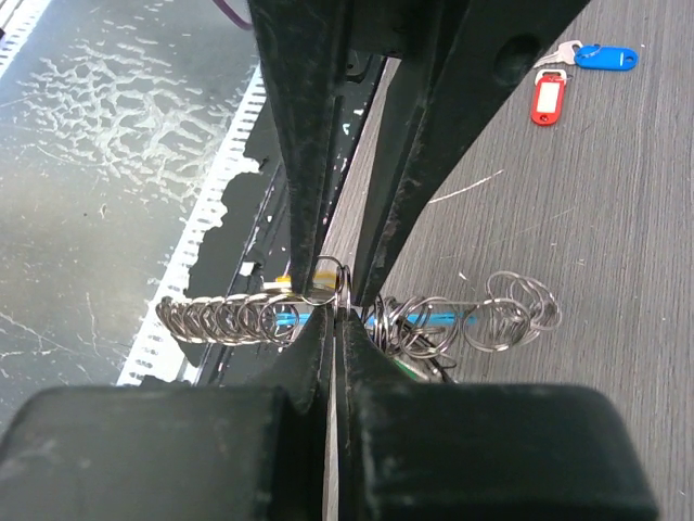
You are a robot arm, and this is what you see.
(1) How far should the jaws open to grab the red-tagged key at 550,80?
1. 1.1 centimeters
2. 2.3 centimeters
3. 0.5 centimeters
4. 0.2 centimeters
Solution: 2
